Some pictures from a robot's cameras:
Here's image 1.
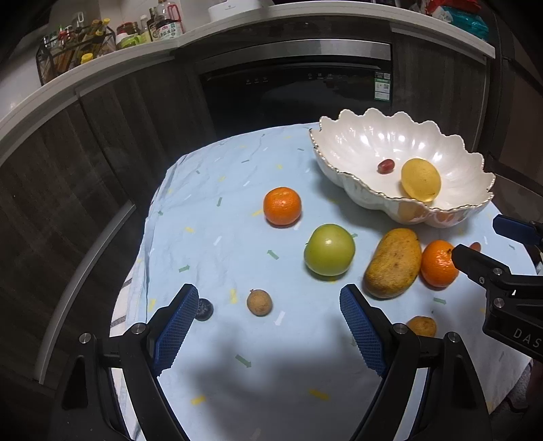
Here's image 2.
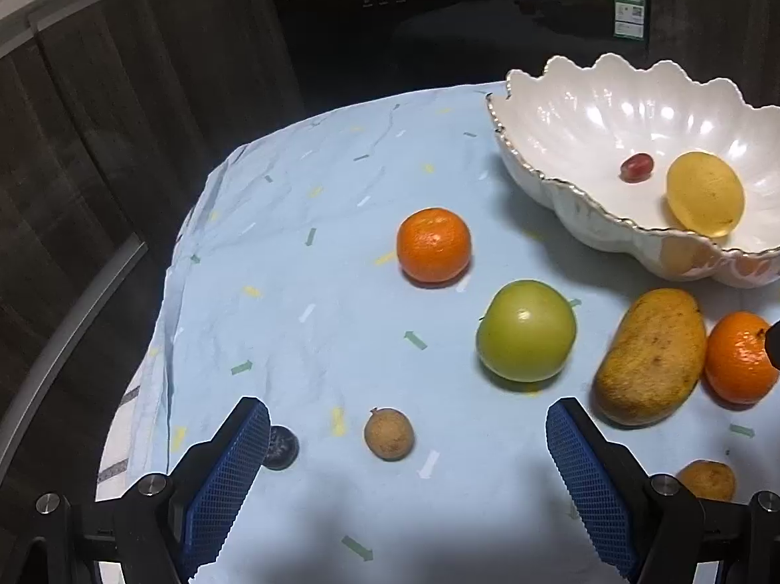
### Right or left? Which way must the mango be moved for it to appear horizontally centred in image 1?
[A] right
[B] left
[B]

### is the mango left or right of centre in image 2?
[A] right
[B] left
[A]

